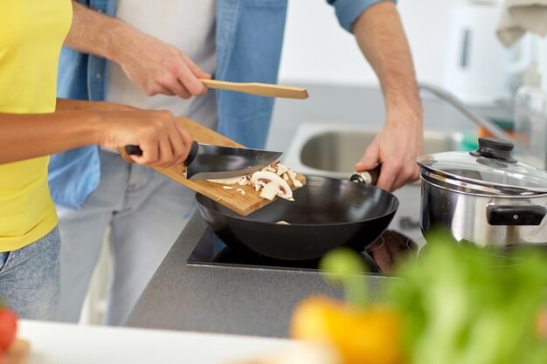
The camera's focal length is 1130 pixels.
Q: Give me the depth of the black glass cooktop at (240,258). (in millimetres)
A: Looks like 1622 mm.
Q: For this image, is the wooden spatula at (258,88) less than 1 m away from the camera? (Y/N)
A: N
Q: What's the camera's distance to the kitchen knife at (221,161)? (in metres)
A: Looks like 1.707 m.
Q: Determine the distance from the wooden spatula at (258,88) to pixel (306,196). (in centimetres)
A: roughly 18.7 cm
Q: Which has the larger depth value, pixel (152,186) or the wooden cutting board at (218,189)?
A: Pixel (152,186) is farther.
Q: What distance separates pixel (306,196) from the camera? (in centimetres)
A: Somewhere near 178.9 cm.
